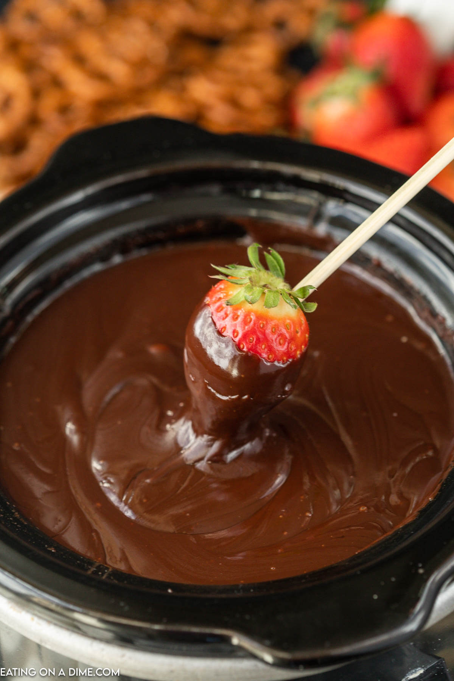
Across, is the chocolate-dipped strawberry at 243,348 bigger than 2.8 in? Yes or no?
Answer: No.
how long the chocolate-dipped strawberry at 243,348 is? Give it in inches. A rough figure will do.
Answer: 2 in.
